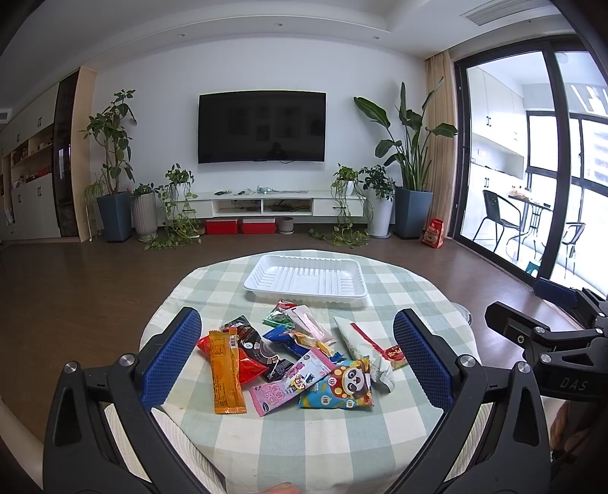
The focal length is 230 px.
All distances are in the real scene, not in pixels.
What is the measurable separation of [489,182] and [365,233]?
1906mm

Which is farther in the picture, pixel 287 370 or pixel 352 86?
pixel 352 86

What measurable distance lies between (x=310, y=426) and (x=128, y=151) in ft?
9.203

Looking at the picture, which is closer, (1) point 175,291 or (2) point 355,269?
(1) point 175,291

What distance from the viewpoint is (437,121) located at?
2.094 metres

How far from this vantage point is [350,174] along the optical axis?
7.346ft

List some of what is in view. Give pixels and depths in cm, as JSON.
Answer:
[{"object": "red packet", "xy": [249, 368], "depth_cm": 29.9}, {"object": "pink packet", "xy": [290, 382], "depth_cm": 27.8}, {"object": "orange stick packet", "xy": [225, 370], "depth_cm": 28.9}, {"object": "round table", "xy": [342, 436], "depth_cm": 21.7}, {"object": "long white packet", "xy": [363, 347], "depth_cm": 34.6}, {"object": "dark packet", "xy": [255, 347], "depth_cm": 35.9}]

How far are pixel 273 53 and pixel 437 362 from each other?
281.4 cm

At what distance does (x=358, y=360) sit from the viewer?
1.017 feet

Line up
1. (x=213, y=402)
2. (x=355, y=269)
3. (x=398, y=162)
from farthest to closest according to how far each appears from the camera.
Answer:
(x=398, y=162) → (x=355, y=269) → (x=213, y=402)

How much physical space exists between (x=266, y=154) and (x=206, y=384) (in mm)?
2281

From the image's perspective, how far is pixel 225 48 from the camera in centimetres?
183.7

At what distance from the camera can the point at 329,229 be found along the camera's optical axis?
247.0cm

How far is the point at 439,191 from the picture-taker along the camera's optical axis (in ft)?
7.494

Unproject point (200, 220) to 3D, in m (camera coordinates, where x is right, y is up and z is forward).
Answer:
(-0.995, 0.231, 2.289)

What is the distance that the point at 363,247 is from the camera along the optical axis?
2.119 metres

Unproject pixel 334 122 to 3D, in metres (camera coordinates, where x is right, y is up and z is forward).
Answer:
(0.403, 1.270, 2.251)

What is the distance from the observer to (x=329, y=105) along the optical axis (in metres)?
2.181
